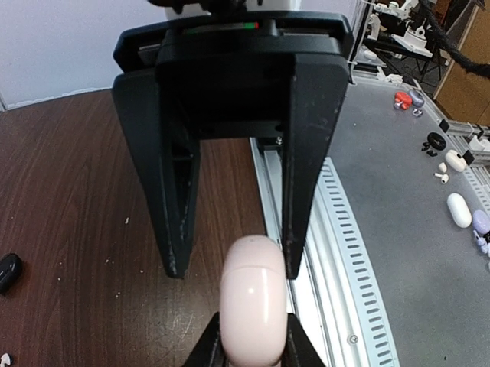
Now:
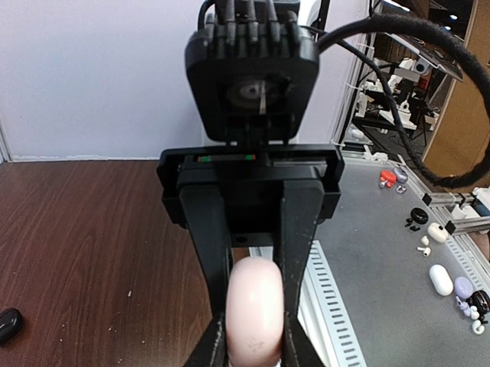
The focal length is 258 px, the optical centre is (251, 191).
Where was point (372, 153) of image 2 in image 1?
[386, 74]
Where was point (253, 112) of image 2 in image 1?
moved
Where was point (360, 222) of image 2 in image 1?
[375, 141]
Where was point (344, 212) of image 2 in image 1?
[357, 130]
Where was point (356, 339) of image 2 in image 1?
[371, 265]
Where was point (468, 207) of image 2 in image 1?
[485, 141]
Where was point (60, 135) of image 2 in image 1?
[52, 74]
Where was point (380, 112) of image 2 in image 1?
[394, 36]
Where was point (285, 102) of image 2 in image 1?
moved
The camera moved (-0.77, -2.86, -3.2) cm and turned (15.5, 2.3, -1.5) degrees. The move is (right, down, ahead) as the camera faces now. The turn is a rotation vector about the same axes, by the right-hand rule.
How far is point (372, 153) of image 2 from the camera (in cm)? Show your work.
Same point in image 1: (386, 74)
Lens distortion: too large to triangulate
Depth by eye ≈ 78.1 cm
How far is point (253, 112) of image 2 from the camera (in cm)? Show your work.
Same point in image 1: it moved, so can't triangulate
Depth by eye ≈ 8.0 cm
